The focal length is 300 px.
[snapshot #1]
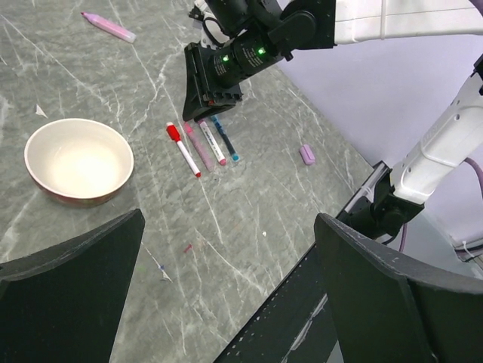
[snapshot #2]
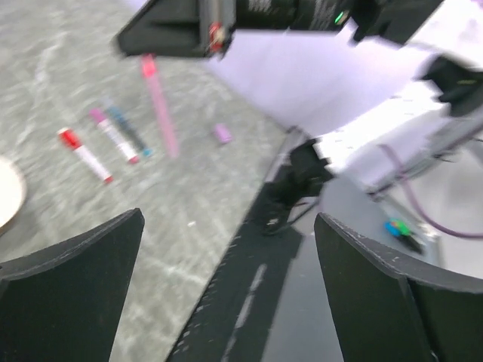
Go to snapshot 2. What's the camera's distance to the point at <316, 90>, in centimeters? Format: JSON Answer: {"answer_cm": 76.7}
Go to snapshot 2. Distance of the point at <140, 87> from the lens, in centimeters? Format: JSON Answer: {"answer_cm": 61.3}
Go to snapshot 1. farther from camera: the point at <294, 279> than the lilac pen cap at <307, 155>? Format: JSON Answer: {"answer": false}
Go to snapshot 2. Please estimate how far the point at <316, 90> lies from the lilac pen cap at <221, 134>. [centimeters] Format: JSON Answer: {"answer_cm": 30.0}
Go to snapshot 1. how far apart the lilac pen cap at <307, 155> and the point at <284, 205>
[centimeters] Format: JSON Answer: {"answer_cm": 15.3}
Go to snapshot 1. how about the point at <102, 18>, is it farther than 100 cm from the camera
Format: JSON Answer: {"answer": false}
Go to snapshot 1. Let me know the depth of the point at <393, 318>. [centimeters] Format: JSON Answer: {"answer_cm": 7.2}
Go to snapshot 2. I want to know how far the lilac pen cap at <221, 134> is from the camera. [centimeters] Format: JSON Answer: {"answer_cm": 64.2}
